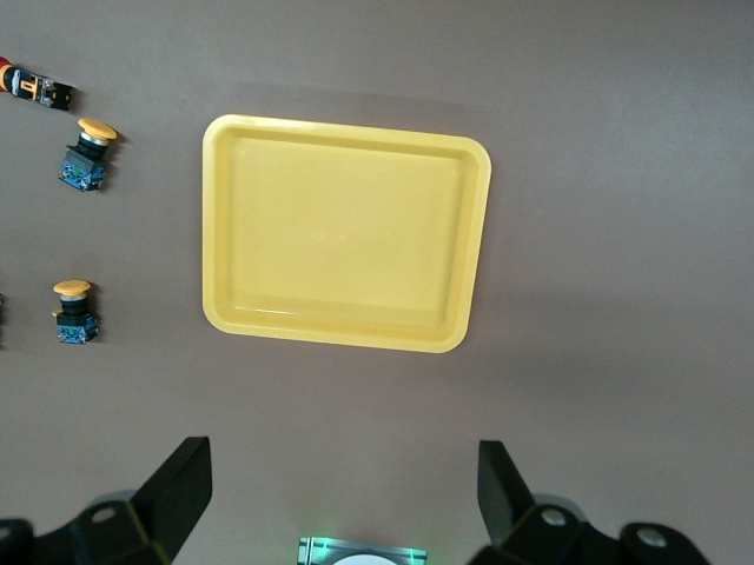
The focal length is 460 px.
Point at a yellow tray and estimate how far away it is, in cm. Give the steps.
Pixel: (344, 232)
Edge pixels: (203, 221), (480, 248)
Span in pixels = sqrt((480 - 203)^2 + (248 - 221)^2) = 278 px
Physical span: about 33.4 cm
Distance from the camera = focal length * physical span / span in pixels = 460 * 33.4 / 278 = 55.3 cm
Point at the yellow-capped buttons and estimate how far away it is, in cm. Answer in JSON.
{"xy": [73, 310], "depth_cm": 57.5}
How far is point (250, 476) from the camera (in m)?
0.66
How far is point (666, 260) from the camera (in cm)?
57.2
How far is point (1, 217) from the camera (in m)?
0.58
